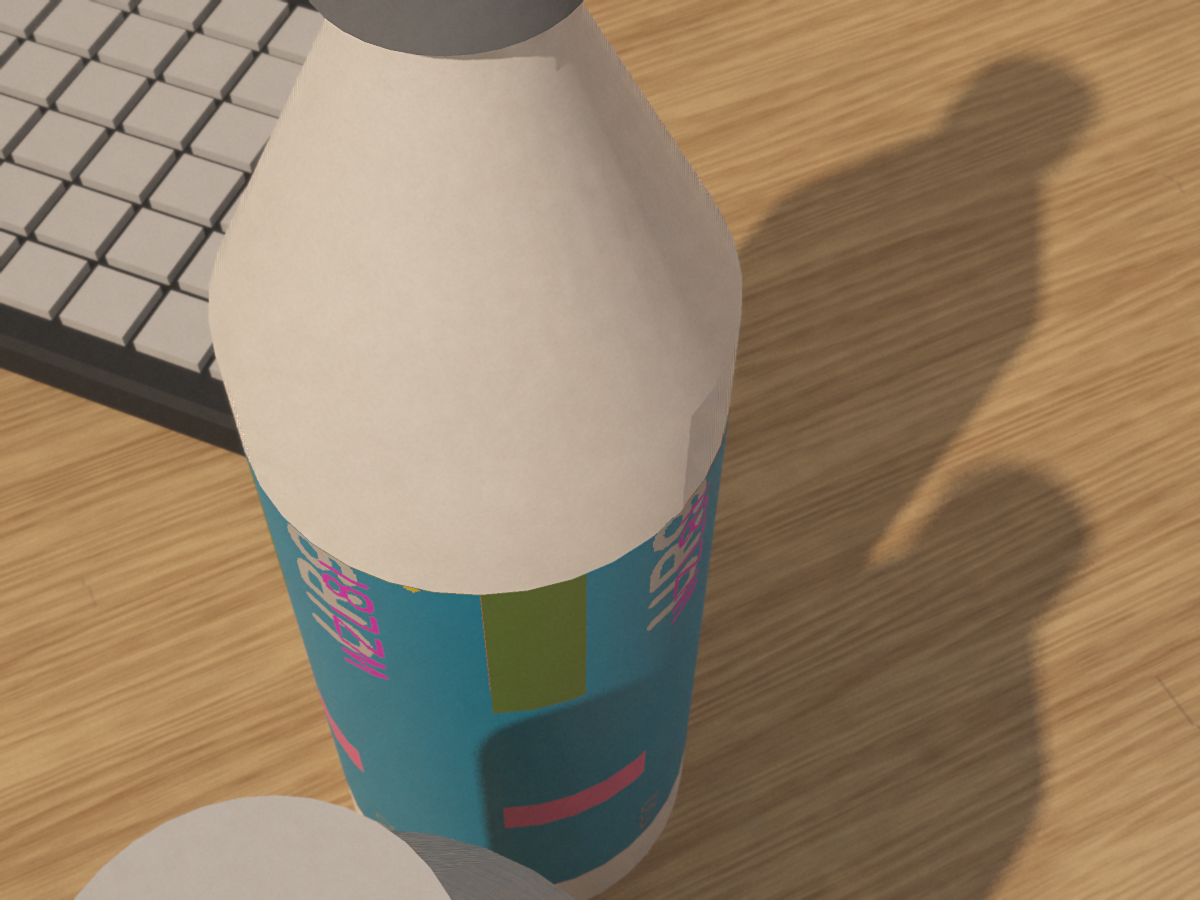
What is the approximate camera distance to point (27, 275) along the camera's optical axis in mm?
363

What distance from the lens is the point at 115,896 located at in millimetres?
111

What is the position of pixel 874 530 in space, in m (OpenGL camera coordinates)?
(0.059, -0.017, -0.347)

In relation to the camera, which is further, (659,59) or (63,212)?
(659,59)

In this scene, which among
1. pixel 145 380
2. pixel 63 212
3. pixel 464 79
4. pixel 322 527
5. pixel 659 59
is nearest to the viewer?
pixel 464 79

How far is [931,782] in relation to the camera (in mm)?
315

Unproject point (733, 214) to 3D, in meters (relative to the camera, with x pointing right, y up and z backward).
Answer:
(0.033, 0.058, -0.398)

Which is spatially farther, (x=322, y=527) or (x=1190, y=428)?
(x=1190, y=428)

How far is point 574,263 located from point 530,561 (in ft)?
0.13

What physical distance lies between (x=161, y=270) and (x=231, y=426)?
0.04m

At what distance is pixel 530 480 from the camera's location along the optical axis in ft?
0.59

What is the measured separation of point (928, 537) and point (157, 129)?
8.16 inches

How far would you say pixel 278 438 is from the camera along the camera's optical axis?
0.18m

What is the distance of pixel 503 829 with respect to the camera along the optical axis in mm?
262

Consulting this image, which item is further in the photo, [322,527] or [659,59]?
[659,59]

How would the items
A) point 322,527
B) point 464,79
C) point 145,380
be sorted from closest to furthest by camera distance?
point 464,79 < point 322,527 < point 145,380

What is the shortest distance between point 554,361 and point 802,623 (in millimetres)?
174

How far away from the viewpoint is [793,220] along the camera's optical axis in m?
0.40

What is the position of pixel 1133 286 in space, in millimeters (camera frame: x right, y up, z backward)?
(128, 39, -386)

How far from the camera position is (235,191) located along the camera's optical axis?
38.1 centimetres

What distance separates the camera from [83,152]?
38.4cm

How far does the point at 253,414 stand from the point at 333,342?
18mm
